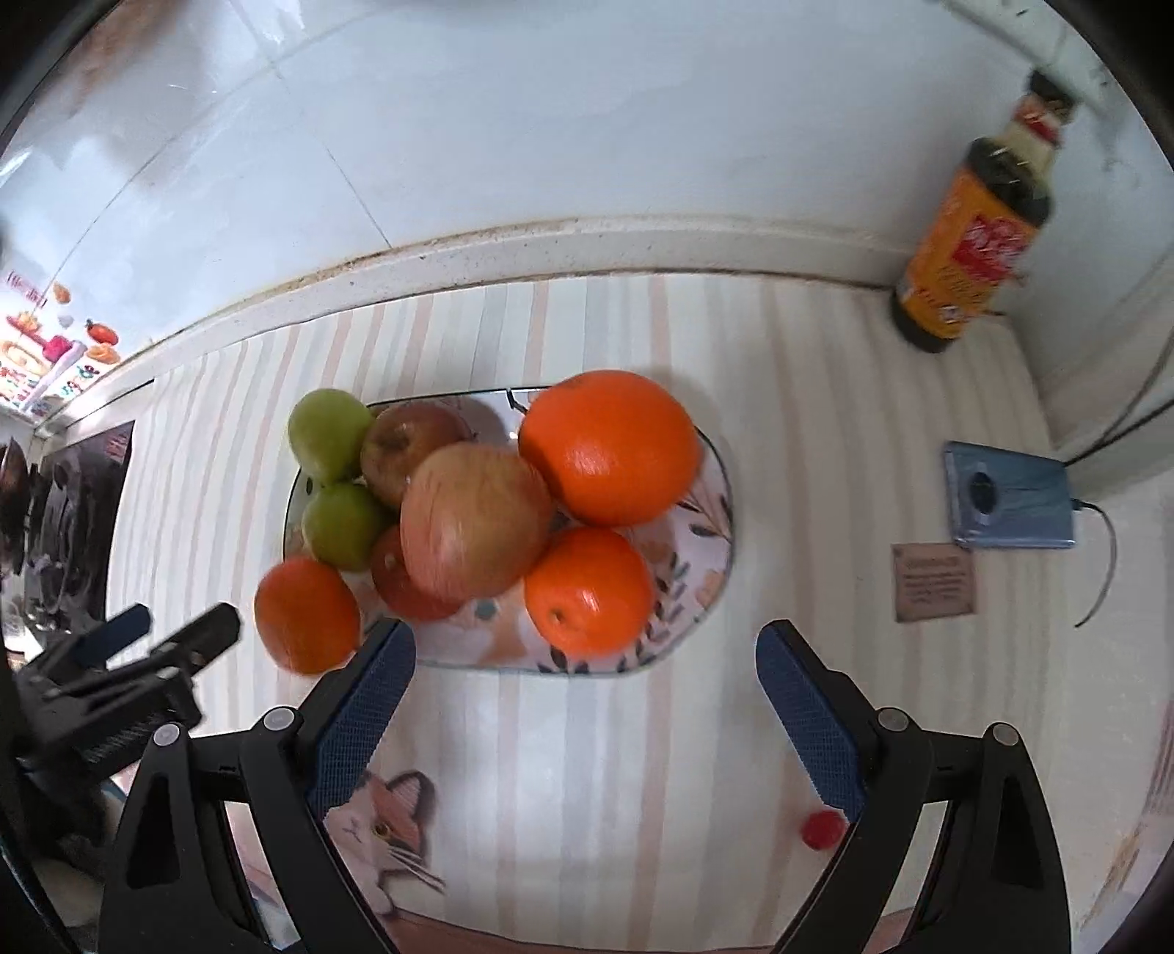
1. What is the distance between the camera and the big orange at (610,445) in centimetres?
18.6
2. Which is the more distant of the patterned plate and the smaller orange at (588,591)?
patterned plate
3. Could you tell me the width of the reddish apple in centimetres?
6.3
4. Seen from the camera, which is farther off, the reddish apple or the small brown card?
small brown card
